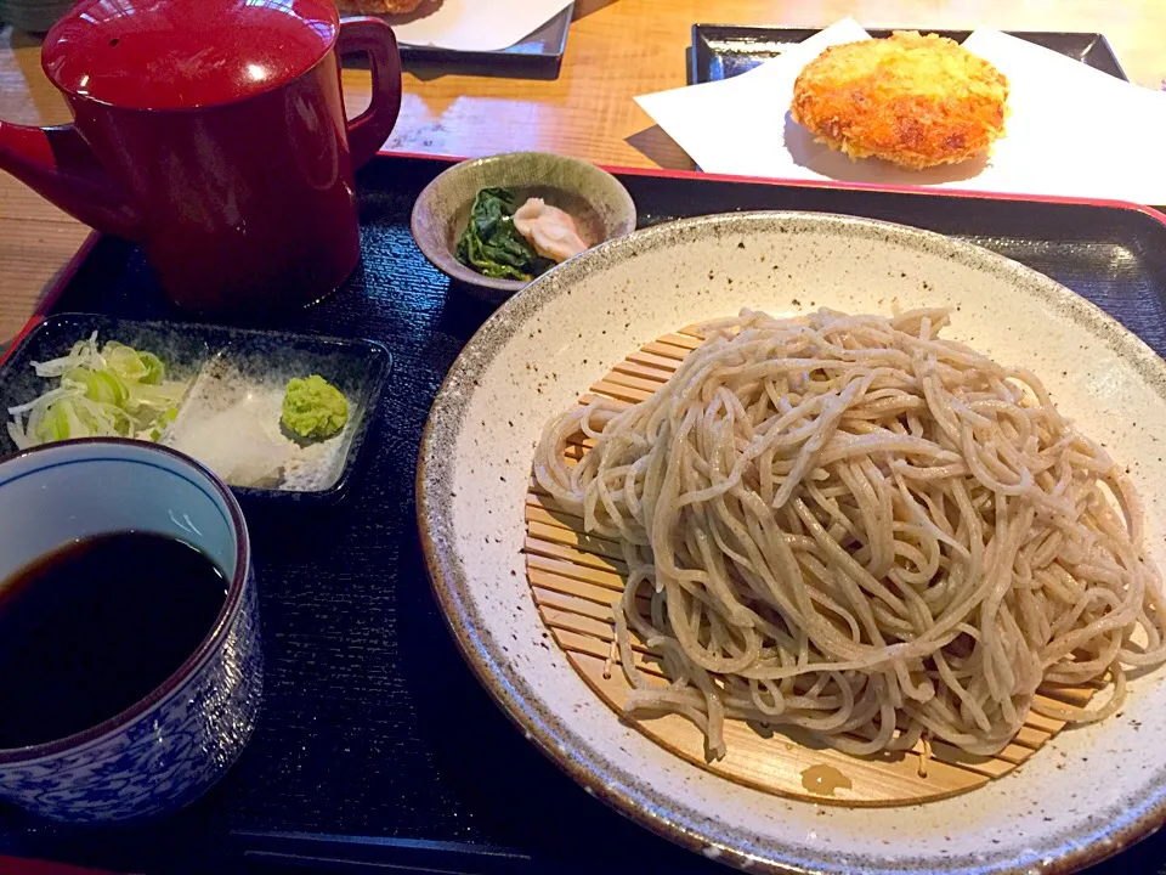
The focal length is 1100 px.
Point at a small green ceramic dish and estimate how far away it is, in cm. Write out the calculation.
Location: (526, 181)
Edge pixels: (412, 227), (626, 188)
Size in pixels = √((626 - 412)² + (227 - 188)²) = 218 px
True size ≈ 9.0 cm
Depth = focal length · true size / size in pixels = 1100 · 9.0 / 218 = 45.4 cm
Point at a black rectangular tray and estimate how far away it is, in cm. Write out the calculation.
Location: (776, 39)
Edge pixels: (689, 50), (1108, 46)
Size in pixels = √((1108 - 689)² + (50 - 46)²) = 419 px
True size ≈ 23.5 cm
Depth = focal length · true size / size in pixels = 1100 · 23.5 / 419 = 61.7 cm
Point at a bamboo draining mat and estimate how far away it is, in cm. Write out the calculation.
Location: (753, 756)
Edge pixels: (530, 498), (928, 800)
Size in pixels = √((928 - 530)² + (800 - 498)²) = 500 px
True size ≈ 14.9 cm
Depth = focal length · true size / size in pixels = 1100 · 14.9 / 500 = 32.8 cm
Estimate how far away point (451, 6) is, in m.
0.64
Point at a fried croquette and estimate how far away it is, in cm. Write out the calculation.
Location: (901, 101)
Edge pixels: (794, 94), (1003, 106)
Size in pixels = √((1003 - 794)² + (106 - 94)²) = 209 px
True size ≈ 10.1 cm
Depth = focal length · true size / size in pixels = 1100 · 10.1 / 209 = 53.2 cm
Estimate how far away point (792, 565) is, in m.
0.33
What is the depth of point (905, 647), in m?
0.32
